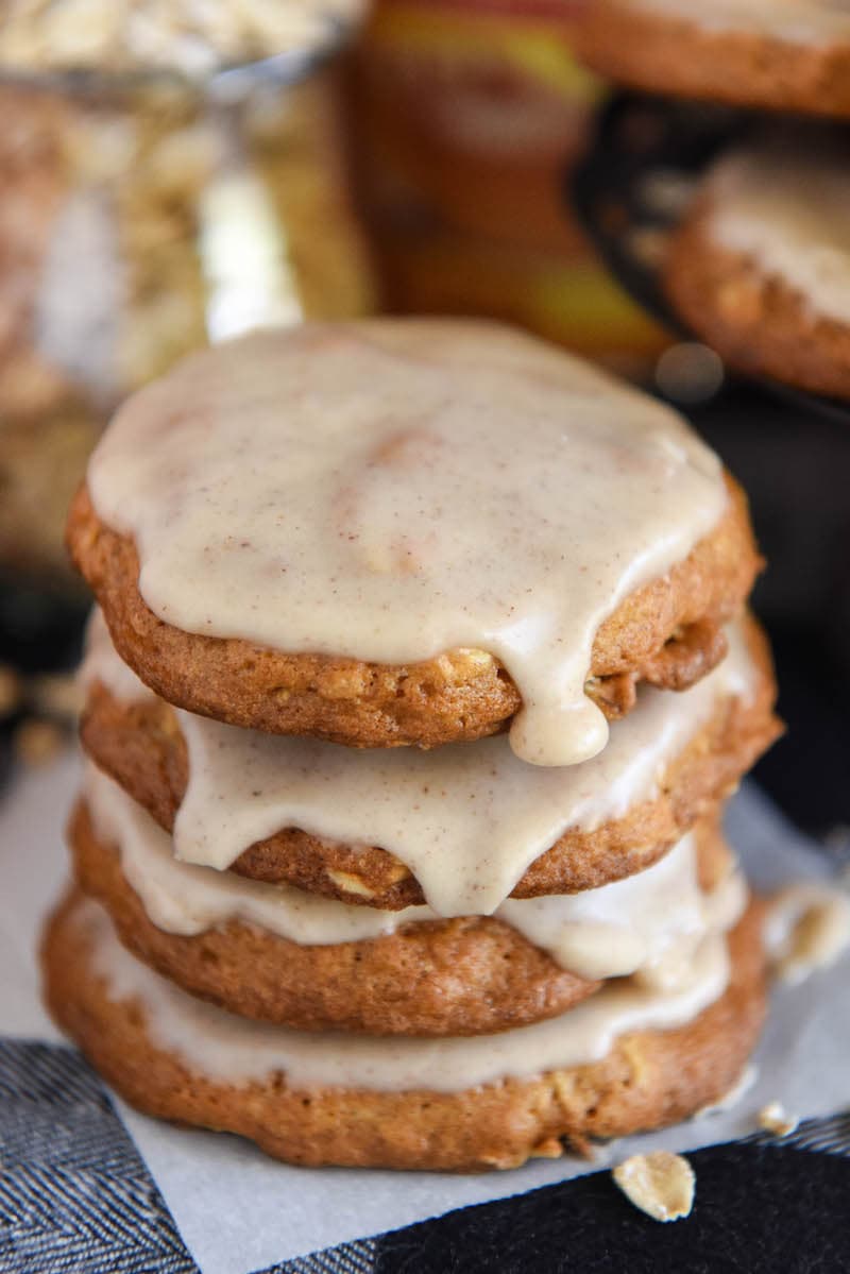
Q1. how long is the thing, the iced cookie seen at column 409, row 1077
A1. 2.9 inches

